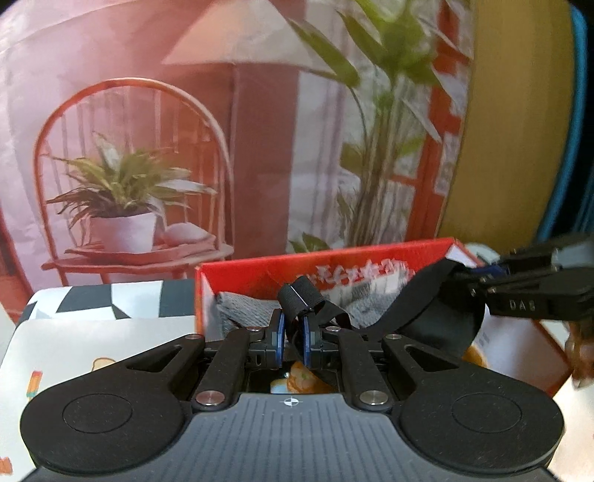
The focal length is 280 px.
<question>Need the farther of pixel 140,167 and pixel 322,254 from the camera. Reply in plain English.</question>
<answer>Looks like pixel 140,167.</answer>
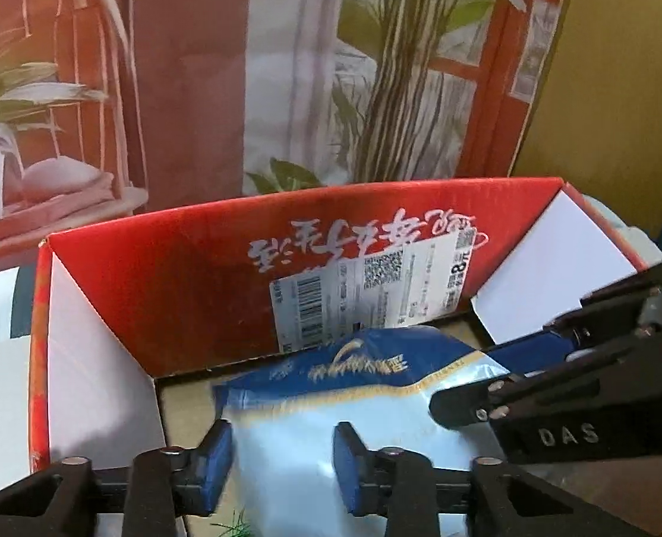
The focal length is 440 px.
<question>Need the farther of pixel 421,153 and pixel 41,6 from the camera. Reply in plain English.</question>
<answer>Looks like pixel 421,153.</answer>
